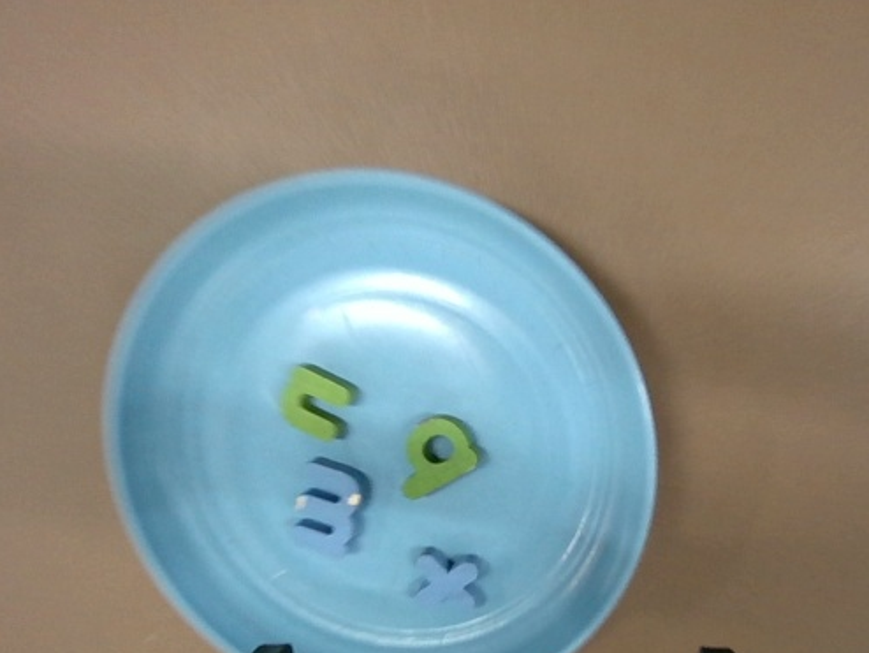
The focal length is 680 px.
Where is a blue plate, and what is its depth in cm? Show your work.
Pixel: (389, 280)
Opposite edges: (106, 441), (655, 441)
Apparent size = 655 − 106 = 549 px
True size ≈ 19.7 cm
Depth = focal length × true size / apparent size = 680 × 19.7 / 549 = 24.4 cm
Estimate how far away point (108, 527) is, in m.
0.284
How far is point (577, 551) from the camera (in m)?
0.256
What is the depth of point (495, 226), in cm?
22.1
